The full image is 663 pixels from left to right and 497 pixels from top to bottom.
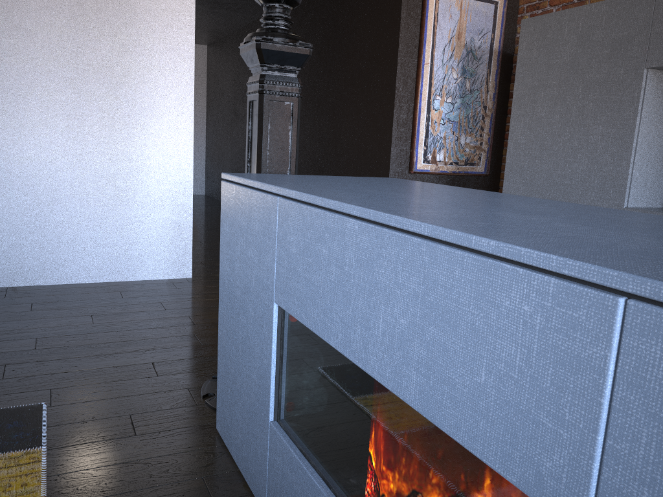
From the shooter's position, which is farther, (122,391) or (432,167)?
(432,167)

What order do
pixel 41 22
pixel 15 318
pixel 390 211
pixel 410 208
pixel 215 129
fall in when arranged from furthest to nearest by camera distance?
1. pixel 215 129
2. pixel 41 22
3. pixel 15 318
4. pixel 410 208
5. pixel 390 211

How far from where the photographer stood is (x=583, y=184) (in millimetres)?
3307

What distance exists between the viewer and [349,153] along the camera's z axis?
5014mm

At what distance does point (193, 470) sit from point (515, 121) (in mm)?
3053

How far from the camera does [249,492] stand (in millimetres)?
1561

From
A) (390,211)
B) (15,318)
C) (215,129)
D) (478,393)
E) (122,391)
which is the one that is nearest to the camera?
(478,393)

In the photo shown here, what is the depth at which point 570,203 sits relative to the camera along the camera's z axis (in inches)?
50.6

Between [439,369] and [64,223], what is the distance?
10.7 ft

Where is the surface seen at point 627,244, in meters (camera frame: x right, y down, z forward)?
(0.36, -0.01, 0.69)

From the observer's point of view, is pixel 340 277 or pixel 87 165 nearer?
pixel 340 277

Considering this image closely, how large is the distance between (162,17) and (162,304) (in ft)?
5.77

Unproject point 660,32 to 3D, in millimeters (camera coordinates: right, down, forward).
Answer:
(1642, -1098, 2870)

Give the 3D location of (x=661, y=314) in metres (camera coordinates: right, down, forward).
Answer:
(0.28, 0.05, 0.49)

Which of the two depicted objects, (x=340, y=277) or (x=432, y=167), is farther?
(x=432, y=167)

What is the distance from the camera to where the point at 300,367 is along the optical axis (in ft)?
4.11

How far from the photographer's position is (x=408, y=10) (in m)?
4.24

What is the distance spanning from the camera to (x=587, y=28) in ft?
10.7

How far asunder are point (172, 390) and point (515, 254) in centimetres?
180

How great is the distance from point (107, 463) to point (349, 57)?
4087 mm

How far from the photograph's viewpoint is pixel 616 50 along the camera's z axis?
3090 mm

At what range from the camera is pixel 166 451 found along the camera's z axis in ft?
5.71

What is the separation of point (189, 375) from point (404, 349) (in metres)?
1.65
